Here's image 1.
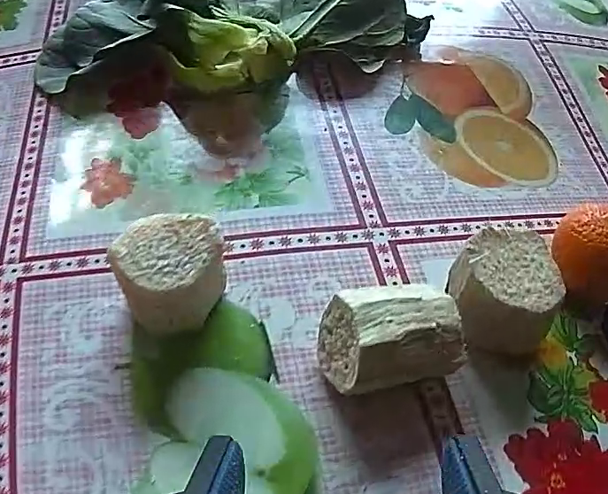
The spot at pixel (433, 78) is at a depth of 9.5 inches.
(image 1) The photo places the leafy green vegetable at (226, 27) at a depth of 7.7 inches.
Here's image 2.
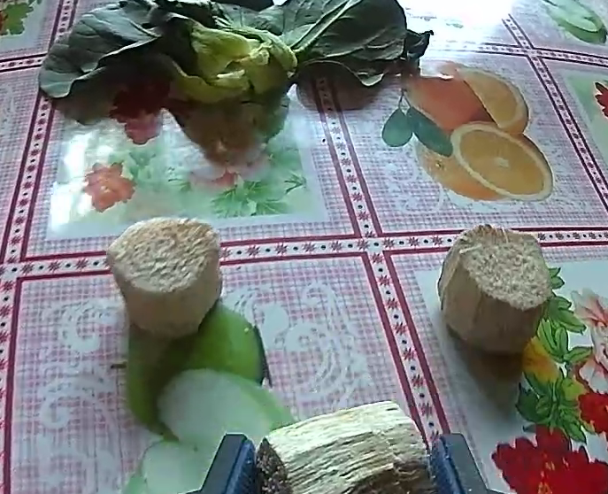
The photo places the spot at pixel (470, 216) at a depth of 8.0 inches.
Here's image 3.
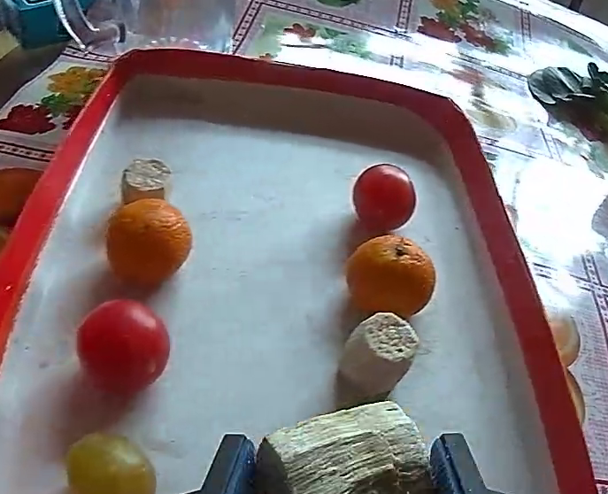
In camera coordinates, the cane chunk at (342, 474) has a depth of 4.0 inches.
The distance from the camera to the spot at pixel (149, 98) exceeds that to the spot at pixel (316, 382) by 4.4 inches.
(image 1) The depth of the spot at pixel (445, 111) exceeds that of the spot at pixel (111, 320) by 3.0 inches.
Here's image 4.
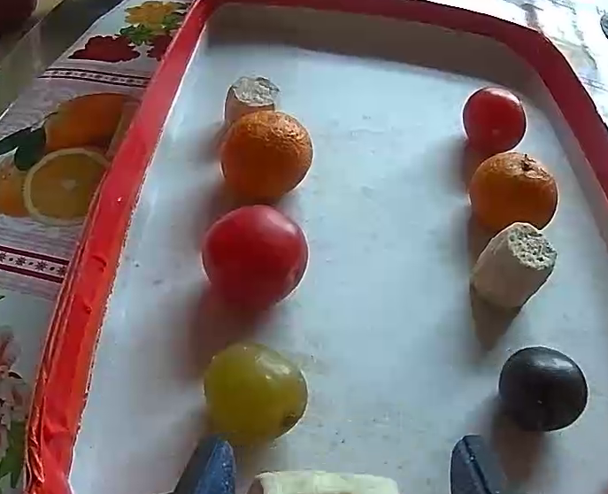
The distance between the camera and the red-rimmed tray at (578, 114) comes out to 10.1 inches.
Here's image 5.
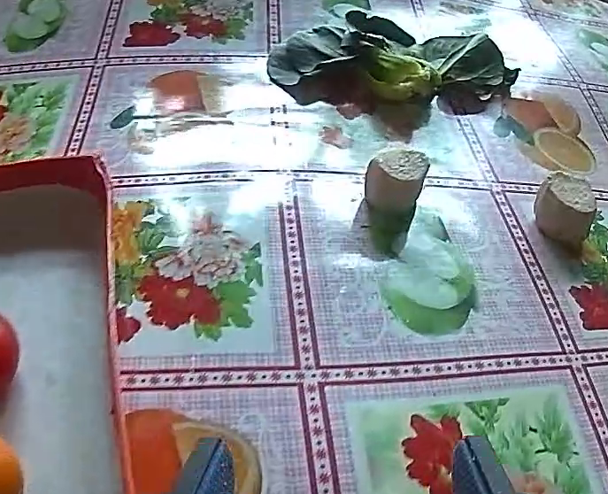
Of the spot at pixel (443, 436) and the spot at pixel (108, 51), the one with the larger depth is the spot at pixel (108, 51).
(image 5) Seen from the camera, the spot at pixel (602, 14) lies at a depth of 19.7 inches.
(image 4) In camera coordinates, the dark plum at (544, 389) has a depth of 5.5 inches.
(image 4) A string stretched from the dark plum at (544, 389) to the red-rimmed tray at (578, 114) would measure 7.1 inches.
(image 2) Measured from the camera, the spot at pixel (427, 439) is 5.6 inches away.
